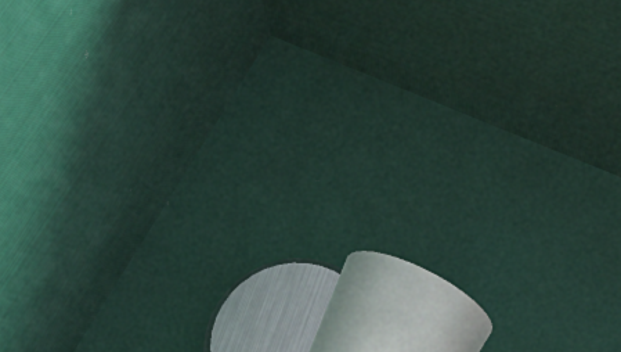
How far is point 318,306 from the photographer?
19.41 inches

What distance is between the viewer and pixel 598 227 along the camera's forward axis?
0.533 metres

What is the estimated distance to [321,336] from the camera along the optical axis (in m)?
0.437

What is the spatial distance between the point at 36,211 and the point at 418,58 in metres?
0.208

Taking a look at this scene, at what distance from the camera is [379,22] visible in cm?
53.0

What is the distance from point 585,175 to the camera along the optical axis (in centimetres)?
54.6

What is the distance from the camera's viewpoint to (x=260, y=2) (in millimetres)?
570

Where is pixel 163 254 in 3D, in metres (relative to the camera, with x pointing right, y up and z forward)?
(-0.075, -0.040, 0.550)

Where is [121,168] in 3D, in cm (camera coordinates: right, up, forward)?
(-8.8, 0.4, 49.9)

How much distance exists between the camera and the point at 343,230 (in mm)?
546

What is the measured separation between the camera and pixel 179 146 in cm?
54.9

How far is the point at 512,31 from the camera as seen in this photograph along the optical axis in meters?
0.478

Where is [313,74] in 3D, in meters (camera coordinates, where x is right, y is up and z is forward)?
(0.002, 0.056, 0.588)
